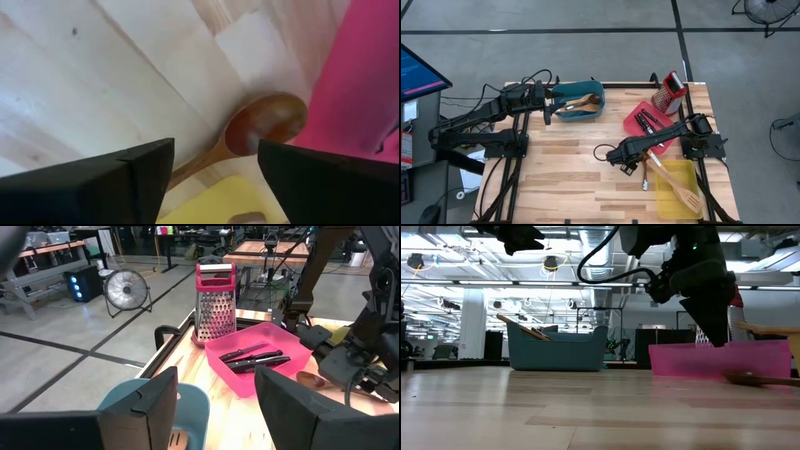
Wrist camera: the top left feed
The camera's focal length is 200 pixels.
| the point at (14, 66) depth value | 12.4 cm. |
| Euclidean distance the dark brown bowl at (267, 124) to the point at (235, 85) | 3.9 cm. |
| camera depth of the dark brown bowl at (267, 124) | 15.4 cm. |
| larger camera distance the point at (293, 120) or the point at (222, 171) | The point at (222, 171). |
| estimated depth of the point at (23, 11) | 11.2 cm. |
